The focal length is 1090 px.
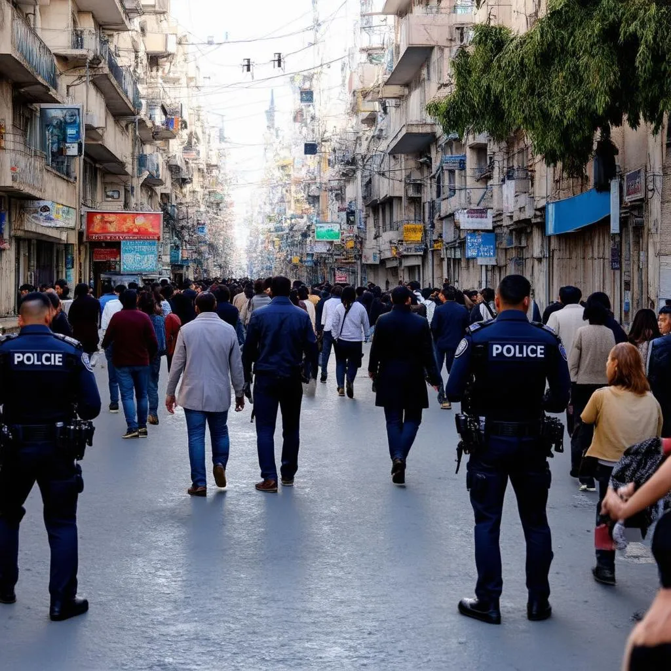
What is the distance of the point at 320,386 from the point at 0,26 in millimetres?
11897

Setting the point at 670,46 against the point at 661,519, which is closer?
the point at 661,519

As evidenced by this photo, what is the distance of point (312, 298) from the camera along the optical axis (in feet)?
83.3

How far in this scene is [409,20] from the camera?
138 feet

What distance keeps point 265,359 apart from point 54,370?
389 centimetres

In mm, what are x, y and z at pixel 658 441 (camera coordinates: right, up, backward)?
(1486, -490, -5027)

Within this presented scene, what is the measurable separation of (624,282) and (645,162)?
8.78 ft

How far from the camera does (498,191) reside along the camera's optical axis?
34.3 m

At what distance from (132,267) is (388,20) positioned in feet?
140

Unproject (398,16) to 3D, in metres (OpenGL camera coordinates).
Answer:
(2.92, 14.77, -50.47)

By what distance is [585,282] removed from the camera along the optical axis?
1035 inches

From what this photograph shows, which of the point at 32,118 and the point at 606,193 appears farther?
the point at 32,118

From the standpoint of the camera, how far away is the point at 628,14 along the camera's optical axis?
49.3 feet

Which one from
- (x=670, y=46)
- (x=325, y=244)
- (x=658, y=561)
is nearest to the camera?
(x=658, y=561)

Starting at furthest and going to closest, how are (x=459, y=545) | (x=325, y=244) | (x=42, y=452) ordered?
(x=325, y=244) → (x=459, y=545) → (x=42, y=452)

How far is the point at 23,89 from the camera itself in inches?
1139

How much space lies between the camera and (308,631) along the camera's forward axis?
5527mm

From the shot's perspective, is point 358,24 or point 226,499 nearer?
point 226,499

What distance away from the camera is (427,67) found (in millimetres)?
44531

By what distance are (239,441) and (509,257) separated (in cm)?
2296

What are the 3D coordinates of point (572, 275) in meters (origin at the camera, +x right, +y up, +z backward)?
(5.99, 1.52, -27.62)

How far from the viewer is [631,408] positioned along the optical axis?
691 centimetres

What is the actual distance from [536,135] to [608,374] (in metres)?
10.2
